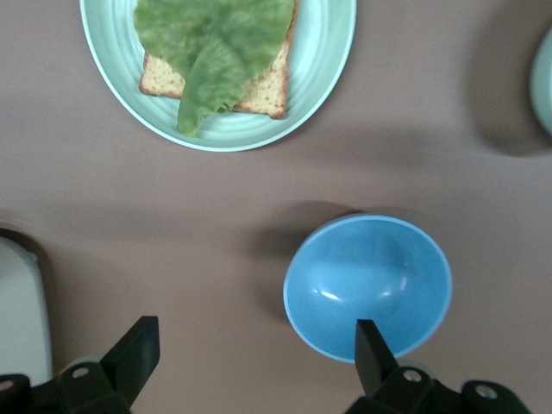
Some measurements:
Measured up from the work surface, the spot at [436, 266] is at 4.7 centimeters.
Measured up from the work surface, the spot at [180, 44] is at 2.9 centimeters.
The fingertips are 15.7 centimeters off the work surface.
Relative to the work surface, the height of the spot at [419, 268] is 2.7 centimeters.
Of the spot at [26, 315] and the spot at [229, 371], the spot at [26, 315] is higher.
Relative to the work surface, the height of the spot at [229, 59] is 4.1 centimeters.
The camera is 29.6 centimeters above the work surface.
